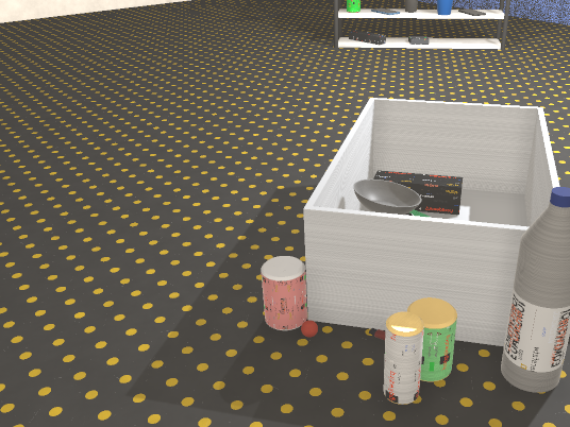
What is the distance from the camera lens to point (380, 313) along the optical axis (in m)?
1.006

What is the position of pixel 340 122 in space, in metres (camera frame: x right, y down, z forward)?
(0.182, -0.296, 1.965)

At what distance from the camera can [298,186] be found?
1.549 m

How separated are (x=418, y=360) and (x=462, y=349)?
165 mm

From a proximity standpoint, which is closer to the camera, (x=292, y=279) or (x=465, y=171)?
(x=292, y=279)

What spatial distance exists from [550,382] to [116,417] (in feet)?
2.081

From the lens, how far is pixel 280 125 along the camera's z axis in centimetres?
196.1

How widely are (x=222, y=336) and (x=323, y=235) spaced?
250 mm

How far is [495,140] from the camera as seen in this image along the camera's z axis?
1.402 m

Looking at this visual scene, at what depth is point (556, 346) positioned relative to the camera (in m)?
0.830

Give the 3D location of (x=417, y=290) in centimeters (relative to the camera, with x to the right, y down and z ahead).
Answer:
(21.4, 12.5, 96.3)

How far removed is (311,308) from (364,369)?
0.504 feet

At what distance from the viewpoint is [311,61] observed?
270.4 cm

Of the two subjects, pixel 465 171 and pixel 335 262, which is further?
pixel 465 171

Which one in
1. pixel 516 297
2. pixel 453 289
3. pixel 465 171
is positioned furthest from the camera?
pixel 465 171

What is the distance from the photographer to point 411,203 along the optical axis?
3.870 feet

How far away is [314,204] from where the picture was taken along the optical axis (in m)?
0.973

